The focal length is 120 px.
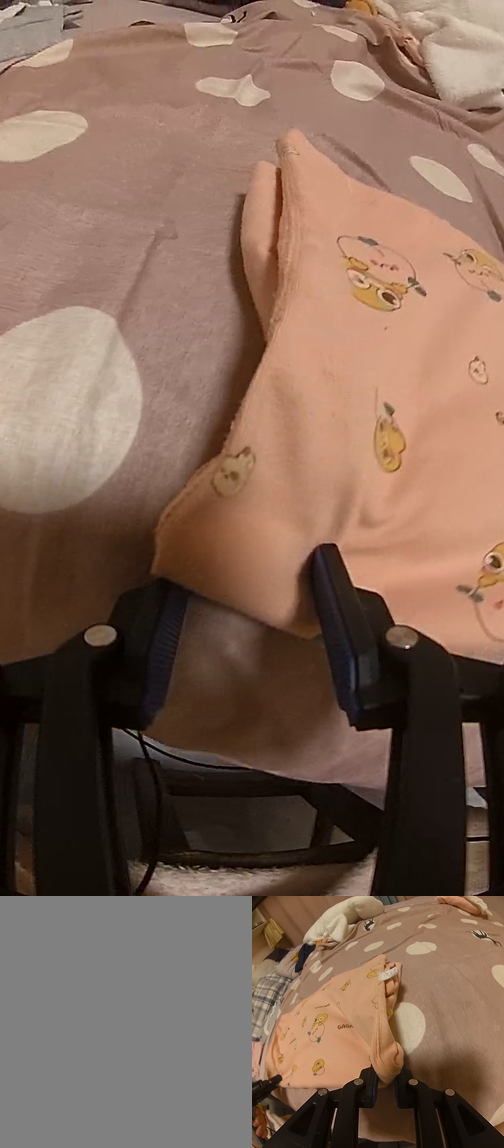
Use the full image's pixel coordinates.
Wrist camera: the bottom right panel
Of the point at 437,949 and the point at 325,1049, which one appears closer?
the point at 325,1049

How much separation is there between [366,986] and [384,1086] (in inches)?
4.73

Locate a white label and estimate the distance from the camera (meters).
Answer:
(388,974), 0.140 meters

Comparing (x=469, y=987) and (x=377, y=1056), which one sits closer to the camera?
(x=377, y=1056)

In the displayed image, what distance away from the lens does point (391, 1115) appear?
8.5cm

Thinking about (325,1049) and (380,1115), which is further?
(325,1049)

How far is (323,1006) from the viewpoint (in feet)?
0.62

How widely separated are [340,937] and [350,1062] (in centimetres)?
61.4

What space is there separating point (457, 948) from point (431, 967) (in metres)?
0.09

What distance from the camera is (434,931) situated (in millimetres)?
229

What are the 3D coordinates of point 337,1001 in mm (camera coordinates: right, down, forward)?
(-63, -32, 175)

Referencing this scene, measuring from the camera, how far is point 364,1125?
89 millimetres

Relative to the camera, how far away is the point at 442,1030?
4.12 inches

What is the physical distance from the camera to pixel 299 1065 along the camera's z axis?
6.15 inches

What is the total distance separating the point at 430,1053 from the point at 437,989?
8.2cm

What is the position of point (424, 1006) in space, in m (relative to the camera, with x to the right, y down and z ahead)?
(0.052, -0.018, 0.128)

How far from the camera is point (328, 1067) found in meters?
0.13

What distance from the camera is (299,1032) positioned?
0.19 meters
